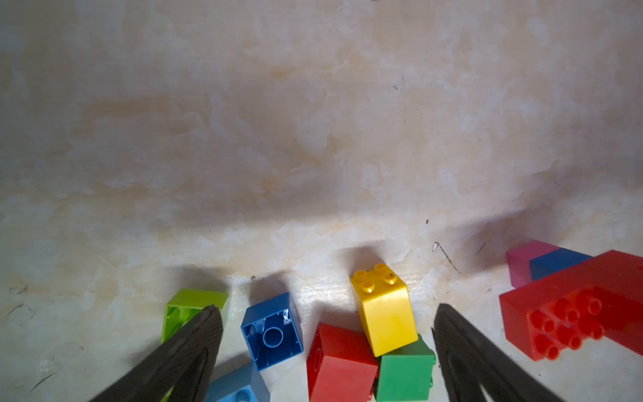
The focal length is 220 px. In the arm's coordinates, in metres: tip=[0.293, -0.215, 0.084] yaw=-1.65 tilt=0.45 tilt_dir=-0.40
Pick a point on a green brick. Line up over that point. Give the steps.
Green brick: at (405, 372)
Spot straight below the gripper: (309, 261)
Error right in the image ≈ 0.061 m
Error up in the image ≈ -0.065 m
Image right, in the arm's axes = (cos(yaw), sin(yaw)) = (cos(-1.65), sin(-1.65)) = (-0.079, -0.997)
Image up, in the arm's axes = (-sin(yaw), cos(yaw)) = (0.997, -0.079)
Move = error right × image right + error up × image up = 0.061 × (-0.079, -0.997) + (-0.065) × (0.997, -0.079) = (-0.070, -0.056) m
Target = tip + move = (0.293, -0.215) + (-0.070, -0.056) = (0.223, -0.271) m
Distance to move = √((-0.070)² + (-0.056)²) = 0.090 m
Lined up already (within 0.02 m)? 0.090 ≥ 0.02, so no
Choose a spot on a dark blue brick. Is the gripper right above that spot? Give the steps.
Dark blue brick: at (272, 330)
Spot straight below the gripper: (309, 261)
Error right in the image ≈ -0.027 m
Error up in the image ≈ -0.037 m
Image right, in the arm's axes = (cos(yaw), sin(yaw)) = (cos(-1.65), sin(-1.65)) = (-0.079, -0.997)
Image up, in the arm's axes = (-sin(yaw), cos(yaw)) = (0.997, -0.079)
Move = error right × image right + error up × image up = -0.027 × (-0.079, -0.997) + (-0.037) × (0.997, -0.079) = (-0.035, 0.030) m
Target = tip + move = (0.293, -0.215) + (-0.035, 0.030) = (0.258, -0.185) m
Distance to move = √((-0.035)² + 0.030²) = 0.046 m
Lined up (within 0.02 m)? 0.046 ≥ 0.02, so no
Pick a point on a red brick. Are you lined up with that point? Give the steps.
Red brick: at (339, 361)
Spot straight below the gripper: (309, 261)
Error right in the image ≈ 0.016 m
Error up in the image ≈ -0.053 m
Image right, in the arm's axes = (cos(yaw), sin(yaw)) = (cos(-1.65), sin(-1.65)) = (-0.079, -0.997)
Image up, in the arm's axes = (-sin(yaw), cos(yaw)) = (0.997, -0.079)
Move = error right × image right + error up × image up = 0.016 × (-0.079, -0.997) + (-0.053) × (0.997, -0.079) = (-0.054, -0.012) m
Target = tip + move = (0.293, -0.215) + (-0.054, -0.012) = (0.239, -0.227) m
Distance to move = √((-0.054)² + (-0.012)²) = 0.055 m
Lined up (within 0.02 m)? 0.055 ≥ 0.02, so no
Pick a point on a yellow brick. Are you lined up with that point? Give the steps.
Yellow brick: at (383, 310)
Spot straight below the gripper: (309, 261)
Error right in the image ≈ 0.045 m
Error up in the image ≈ -0.024 m
Image right, in the arm's axes = (cos(yaw), sin(yaw)) = (cos(-1.65), sin(-1.65)) = (-0.079, -0.997)
Image up, in the arm's axes = (-sin(yaw), cos(yaw)) = (0.997, -0.079)
Move = error right × image right + error up × image up = 0.045 × (-0.079, -0.997) + (-0.024) × (0.997, -0.079) = (-0.027, -0.043) m
Target = tip + move = (0.293, -0.215) + (-0.027, -0.043) = (0.266, -0.258) m
Distance to move = √((-0.027)² + (-0.043)²) = 0.051 m
Lined up (within 0.02 m)? 0.051 ≥ 0.02, so no
